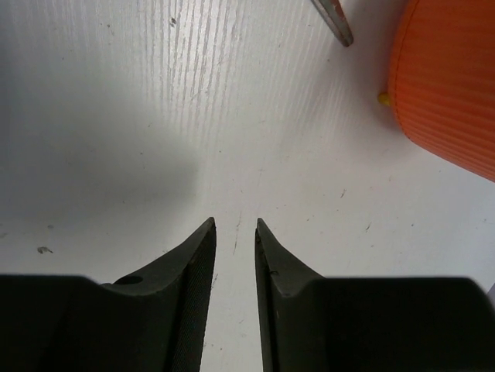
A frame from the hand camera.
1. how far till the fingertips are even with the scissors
about 10.5 centimeters
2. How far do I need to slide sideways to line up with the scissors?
right 5.3 centimeters
